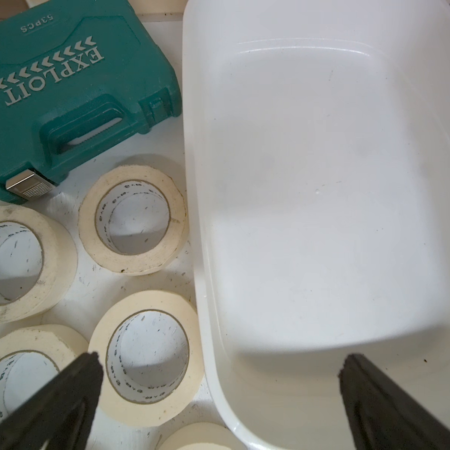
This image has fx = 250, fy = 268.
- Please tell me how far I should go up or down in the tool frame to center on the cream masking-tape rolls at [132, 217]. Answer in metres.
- Down: 0.045 m.
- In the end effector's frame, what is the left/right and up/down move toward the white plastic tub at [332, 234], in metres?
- Right: 0.139 m, down: 0.066 m.
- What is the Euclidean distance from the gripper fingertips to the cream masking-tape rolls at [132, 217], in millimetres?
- Roughly 248 mm.
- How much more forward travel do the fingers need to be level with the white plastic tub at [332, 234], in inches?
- Roughly 8.5 in.
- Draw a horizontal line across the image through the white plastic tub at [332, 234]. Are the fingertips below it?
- Yes.
